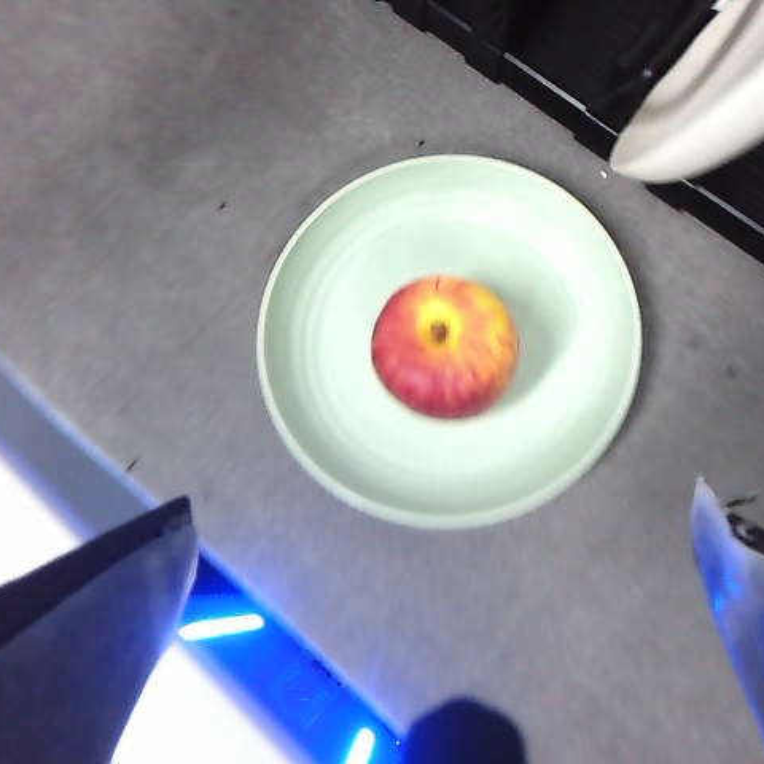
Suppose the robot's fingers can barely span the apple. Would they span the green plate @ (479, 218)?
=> no
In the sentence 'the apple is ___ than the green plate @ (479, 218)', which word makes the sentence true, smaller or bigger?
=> smaller
